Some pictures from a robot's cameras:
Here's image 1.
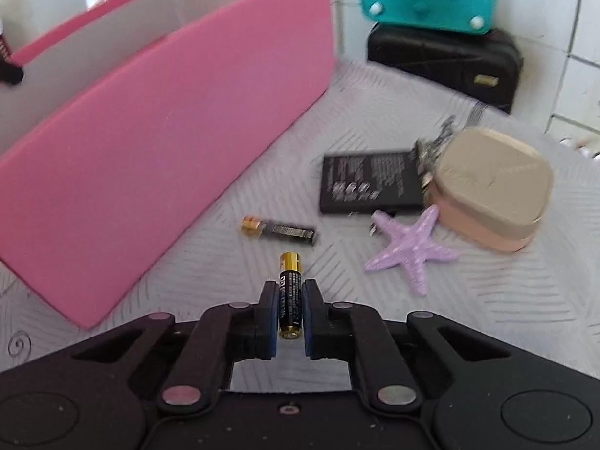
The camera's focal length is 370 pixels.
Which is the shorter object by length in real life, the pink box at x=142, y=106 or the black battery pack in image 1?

black battery pack

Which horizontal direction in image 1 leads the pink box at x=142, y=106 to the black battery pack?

right

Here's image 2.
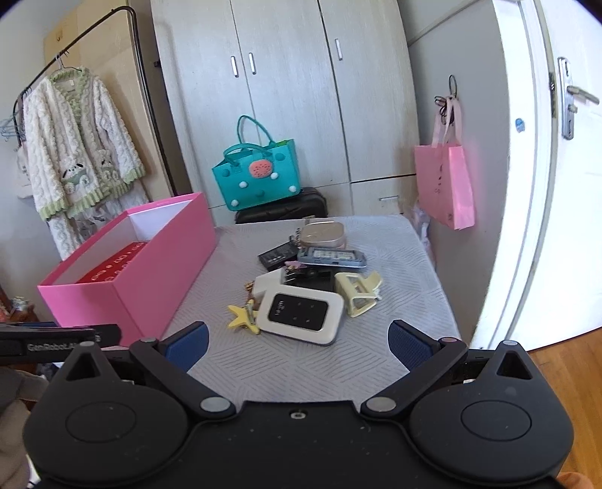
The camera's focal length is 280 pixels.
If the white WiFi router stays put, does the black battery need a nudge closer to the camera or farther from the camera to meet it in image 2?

closer

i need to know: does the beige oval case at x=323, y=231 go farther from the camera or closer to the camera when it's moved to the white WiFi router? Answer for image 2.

closer

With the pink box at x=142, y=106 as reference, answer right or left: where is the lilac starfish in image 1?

right

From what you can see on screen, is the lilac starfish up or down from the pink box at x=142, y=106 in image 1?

down

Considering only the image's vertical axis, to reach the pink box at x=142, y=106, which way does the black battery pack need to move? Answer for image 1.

up

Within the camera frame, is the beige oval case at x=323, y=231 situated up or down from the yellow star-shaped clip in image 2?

up

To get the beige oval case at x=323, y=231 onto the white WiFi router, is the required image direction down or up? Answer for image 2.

down

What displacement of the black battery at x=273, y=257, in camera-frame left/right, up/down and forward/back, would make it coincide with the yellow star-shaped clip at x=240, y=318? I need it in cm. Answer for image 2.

3.0 to the left, 7.3 down, 12.4 back

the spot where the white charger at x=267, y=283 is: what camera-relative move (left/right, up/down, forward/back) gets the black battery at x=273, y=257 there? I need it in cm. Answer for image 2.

0.0 to the left, 3.4 down, 9.1 back

